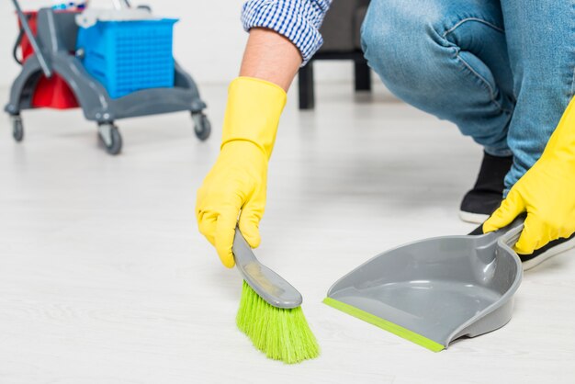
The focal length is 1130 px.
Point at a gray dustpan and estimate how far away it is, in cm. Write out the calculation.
Pixel: (435, 288)
Endpoints: (325, 302), (522, 271)
Size in pixels = √((522 - 325)² + (302 - 271)²) = 199 px
True size ≈ 26.3 cm
Depth = focal length × true size / size in pixels = 1130 × 26.3 / 199 = 149.3 cm
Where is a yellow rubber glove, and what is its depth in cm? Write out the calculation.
Pixel: (240, 165)
Endpoints: (221, 261), (260, 81)
Size in pixels = √((260 - 221)² + (261 - 81)²) = 184 px
True size ≈ 24.8 cm
Depth = focal length × true size / size in pixels = 1130 × 24.8 / 184 = 152.3 cm
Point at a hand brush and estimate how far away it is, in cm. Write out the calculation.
Pixel: (271, 310)
Endpoints: (236, 228), (298, 362)
Size in pixels = √((298 - 236)² + (362 - 228)²) = 148 px
True size ≈ 17.5 cm
Depth = focal length × true size / size in pixels = 1130 × 17.5 / 148 = 133.6 cm
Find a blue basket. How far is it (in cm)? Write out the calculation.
Pixel: (129, 54)
Endpoints: (76, 46), (173, 57)
Size in pixels = √((173 - 76)² + (57 - 46)²) = 98 px
True size ≈ 24.1 cm
Depth = focal length × true size / size in pixels = 1130 × 24.1 / 98 = 277.9 cm
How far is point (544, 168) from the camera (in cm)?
151.3
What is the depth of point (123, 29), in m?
2.738
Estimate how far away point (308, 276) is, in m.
1.611
